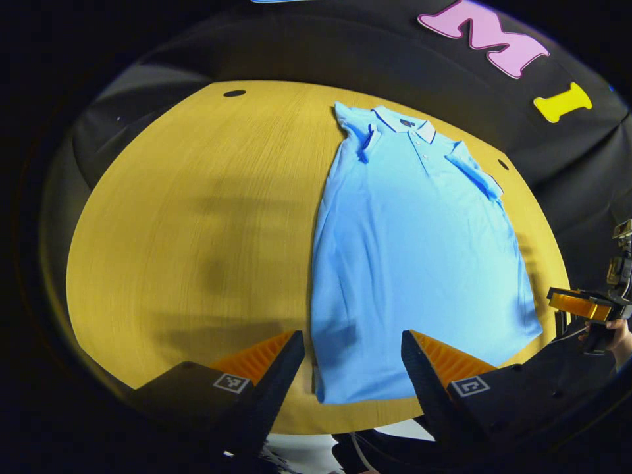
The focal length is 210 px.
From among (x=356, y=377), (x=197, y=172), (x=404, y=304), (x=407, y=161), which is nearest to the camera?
(x=356, y=377)

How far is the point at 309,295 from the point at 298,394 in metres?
0.109

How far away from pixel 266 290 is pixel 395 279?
12.9 centimetres

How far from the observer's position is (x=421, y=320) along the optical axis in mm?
181

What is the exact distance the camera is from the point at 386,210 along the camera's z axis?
0.810ft

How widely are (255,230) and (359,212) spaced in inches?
4.68

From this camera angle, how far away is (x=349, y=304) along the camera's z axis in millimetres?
179

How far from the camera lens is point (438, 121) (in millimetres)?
490

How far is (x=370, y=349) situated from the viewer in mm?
160

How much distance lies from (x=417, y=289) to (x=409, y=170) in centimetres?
21.9

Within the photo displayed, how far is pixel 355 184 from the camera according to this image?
0.260 m

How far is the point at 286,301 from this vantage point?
17.8 centimetres

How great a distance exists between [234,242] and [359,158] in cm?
21.9

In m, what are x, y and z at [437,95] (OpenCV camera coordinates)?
(0.310, -0.464, 0.389)

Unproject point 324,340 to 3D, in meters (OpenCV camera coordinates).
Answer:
(0.003, 0.100, 0.160)

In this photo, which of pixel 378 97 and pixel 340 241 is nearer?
pixel 340 241

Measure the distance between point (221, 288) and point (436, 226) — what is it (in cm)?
27.0

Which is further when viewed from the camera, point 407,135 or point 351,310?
point 407,135

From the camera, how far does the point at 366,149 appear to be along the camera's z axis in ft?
0.925

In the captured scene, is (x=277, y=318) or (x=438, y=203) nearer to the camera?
(x=277, y=318)

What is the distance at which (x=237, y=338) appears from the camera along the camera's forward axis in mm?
154

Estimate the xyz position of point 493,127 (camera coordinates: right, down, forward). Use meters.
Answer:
(0.579, -0.450, 0.431)

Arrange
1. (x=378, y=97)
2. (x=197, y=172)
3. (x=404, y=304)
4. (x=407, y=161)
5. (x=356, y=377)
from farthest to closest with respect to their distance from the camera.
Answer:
(x=378, y=97) → (x=407, y=161) → (x=197, y=172) → (x=404, y=304) → (x=356, y=377)
